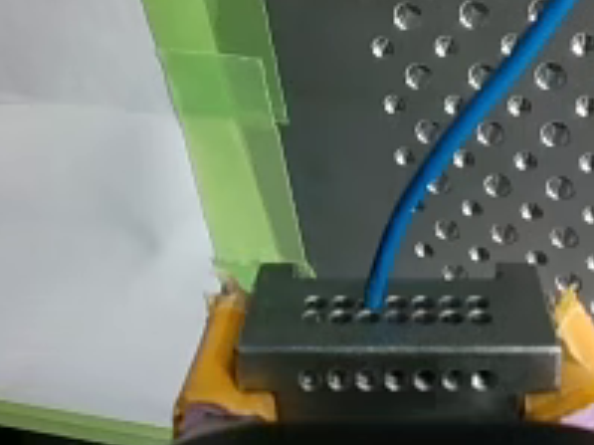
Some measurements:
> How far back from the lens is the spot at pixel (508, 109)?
It's 26.7 cm away.
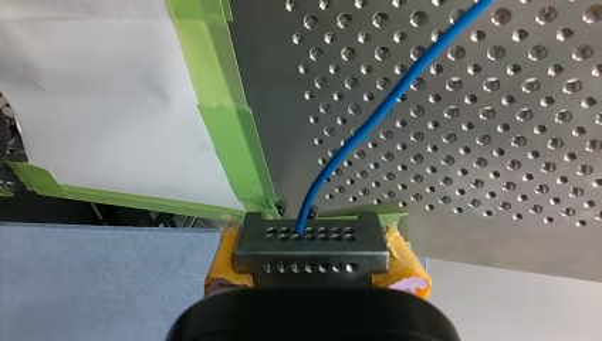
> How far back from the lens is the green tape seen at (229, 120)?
It's 32.5 cm away.
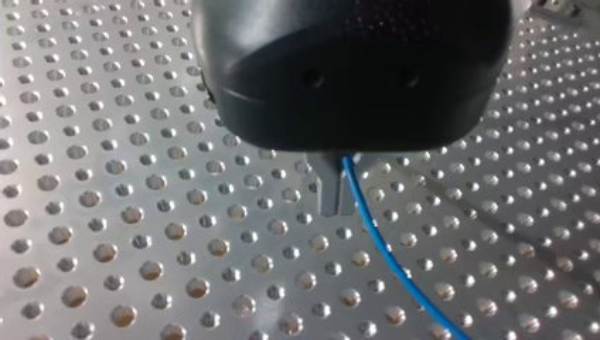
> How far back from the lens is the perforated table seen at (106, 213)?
It's 18.7 cm away.
